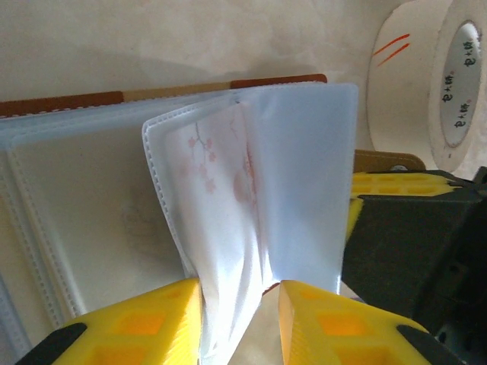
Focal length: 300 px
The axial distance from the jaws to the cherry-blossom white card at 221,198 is 0.015 m.
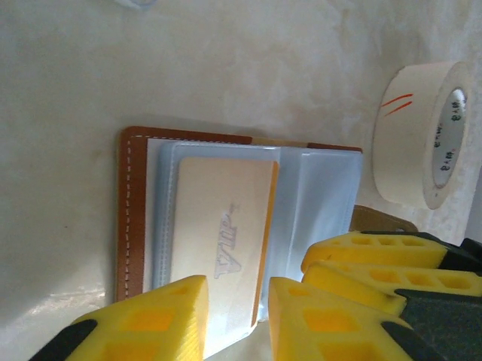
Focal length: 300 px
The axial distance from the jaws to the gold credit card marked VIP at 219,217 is 0.033 m.
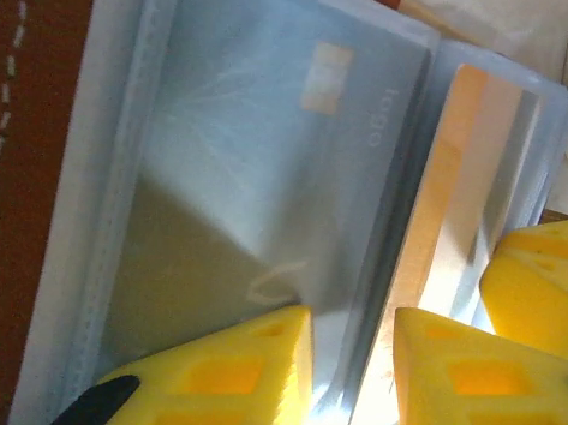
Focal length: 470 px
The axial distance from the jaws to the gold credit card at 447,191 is 0.021 m.
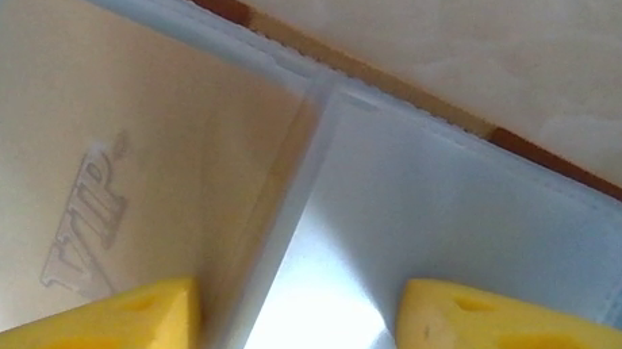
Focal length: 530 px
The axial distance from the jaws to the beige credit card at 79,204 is 0.006 m.
